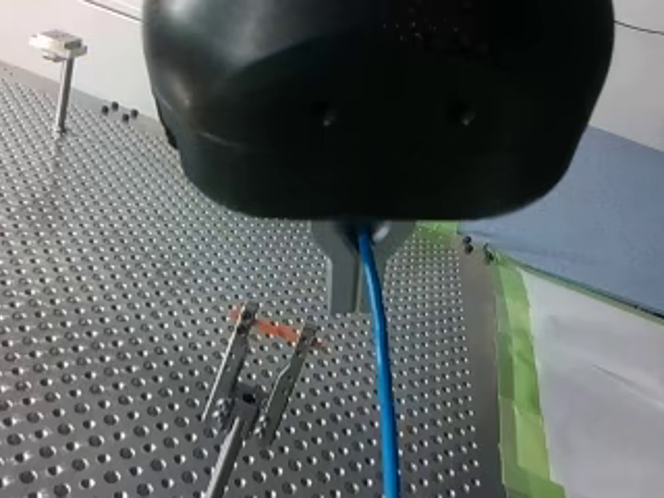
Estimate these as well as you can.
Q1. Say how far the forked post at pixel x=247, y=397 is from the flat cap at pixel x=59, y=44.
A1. 54.9 centimeters

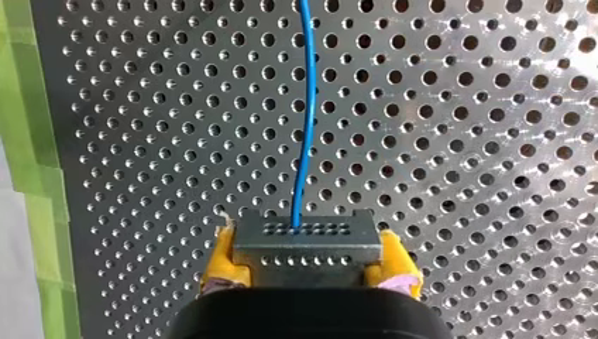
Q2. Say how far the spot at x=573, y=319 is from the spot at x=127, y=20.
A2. 35.7 centimeters

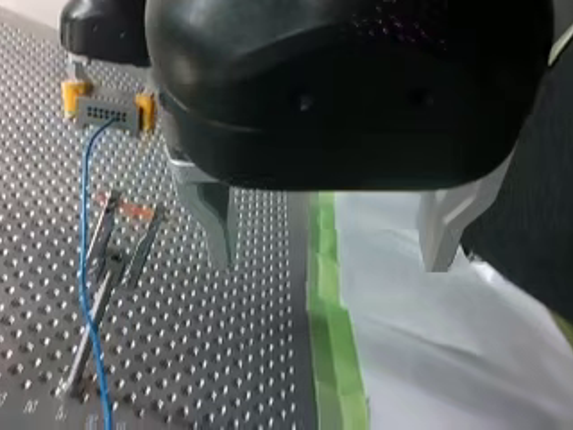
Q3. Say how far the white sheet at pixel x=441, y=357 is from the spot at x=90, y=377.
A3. 37.9 centimeters

